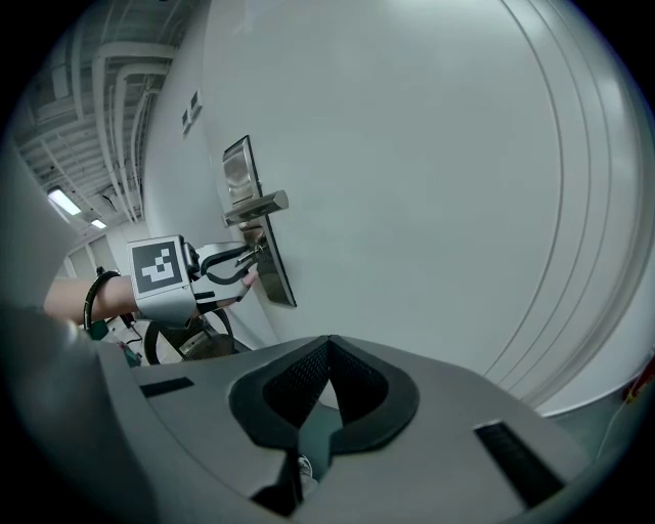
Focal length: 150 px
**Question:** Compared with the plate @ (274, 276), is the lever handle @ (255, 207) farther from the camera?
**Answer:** Nope

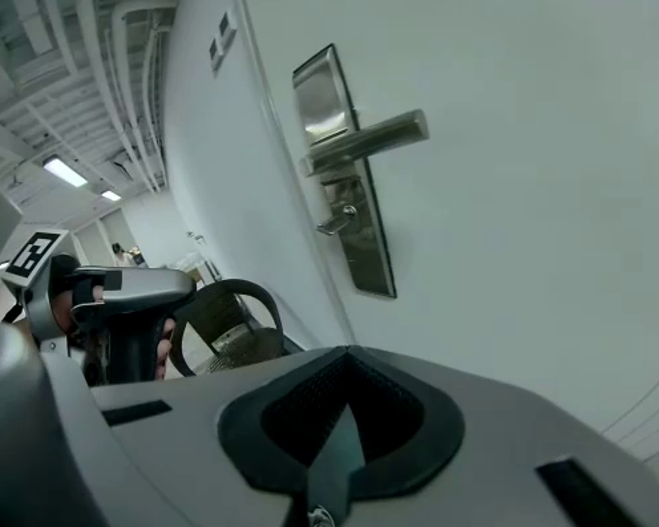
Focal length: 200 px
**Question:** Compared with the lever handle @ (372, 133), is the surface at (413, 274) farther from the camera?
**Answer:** Yep

